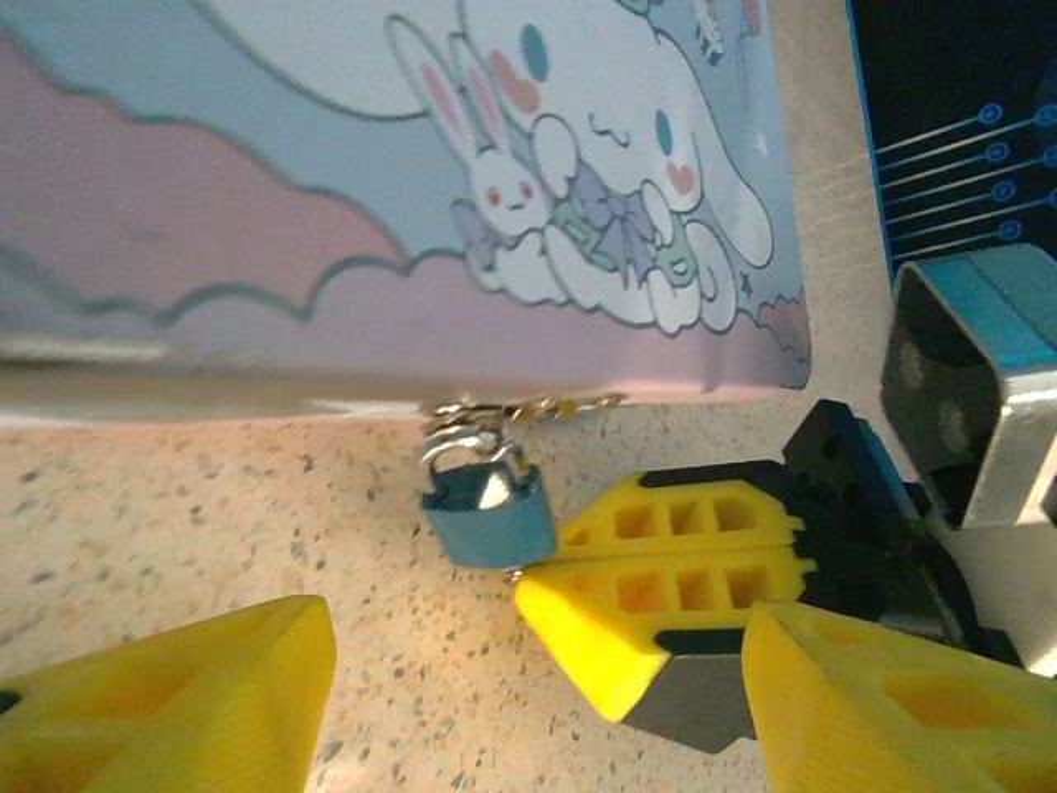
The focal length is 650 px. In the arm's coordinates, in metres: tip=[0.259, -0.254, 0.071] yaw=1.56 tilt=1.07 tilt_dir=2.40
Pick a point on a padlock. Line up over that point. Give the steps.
Padlock: at (486, 508)
Spot straight below the gripper: (310, 606)
Error right in the image ≈ 0.013 m
Error up in the image ≈ 0.019 m
Image right, in the arm's axes = (cos(yaw), sin(yaw)) = (cos(1.56), sin(1.56)) = (0.011, 1.000)
Image up, in the arm's axes = (-sin(yaw), cos(yaw)) = (-1.000, 0.011)
Move = error right × image right + error up × image up = 0.013 × (0.011, 1.000) + 0.019 × (-1.000, 0.011) = (-0.019, 0.013) m
New position = tip + move = (0.259, -0.254) + (-0.019, 0.013) = (0.240, -0.241) m
Length of the move = √((-0.019)² + 0.013²) = 0.023 m
Lined up already (within 0.02 m)? 0.023 ≥ 0.02, so no
